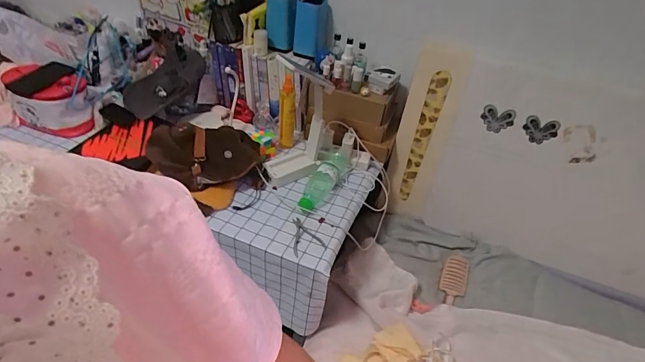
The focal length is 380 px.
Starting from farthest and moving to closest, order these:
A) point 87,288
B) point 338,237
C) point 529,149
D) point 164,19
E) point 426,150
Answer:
1. point 164,19
2. point 426,150
3. point 529,149
4. point 338,237
5. point 87,288

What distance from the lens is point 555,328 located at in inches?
38.84

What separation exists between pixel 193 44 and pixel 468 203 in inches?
39.39

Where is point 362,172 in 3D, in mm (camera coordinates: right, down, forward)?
(110, -22, 1046)

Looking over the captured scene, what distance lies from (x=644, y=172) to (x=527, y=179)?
24.6cm

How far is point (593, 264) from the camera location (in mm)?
1049

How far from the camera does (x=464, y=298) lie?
1.05m

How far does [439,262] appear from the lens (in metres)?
1.13

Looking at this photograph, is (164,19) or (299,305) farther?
(164,19)

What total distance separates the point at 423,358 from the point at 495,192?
495mm

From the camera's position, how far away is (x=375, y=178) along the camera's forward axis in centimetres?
105.4

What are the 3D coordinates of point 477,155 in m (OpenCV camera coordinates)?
(0.423, -0.069, 1.040)

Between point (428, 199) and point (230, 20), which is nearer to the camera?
point (230, 20)

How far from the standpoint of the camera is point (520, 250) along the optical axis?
3.613ft

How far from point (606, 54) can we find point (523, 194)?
387mm

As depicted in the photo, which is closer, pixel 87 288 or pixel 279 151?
pixel 87 288

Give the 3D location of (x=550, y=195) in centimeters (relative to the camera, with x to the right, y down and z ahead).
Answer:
(61.4, 3.9, 102.5)

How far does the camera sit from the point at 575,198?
1.00m

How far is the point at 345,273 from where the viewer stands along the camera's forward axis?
105.5cm

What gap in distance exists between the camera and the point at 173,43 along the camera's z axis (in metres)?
1.14

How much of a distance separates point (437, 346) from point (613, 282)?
545mm

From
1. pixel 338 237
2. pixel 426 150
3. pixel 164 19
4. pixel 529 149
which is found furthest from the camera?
pixel 164 19

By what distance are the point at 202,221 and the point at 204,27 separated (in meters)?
1.10
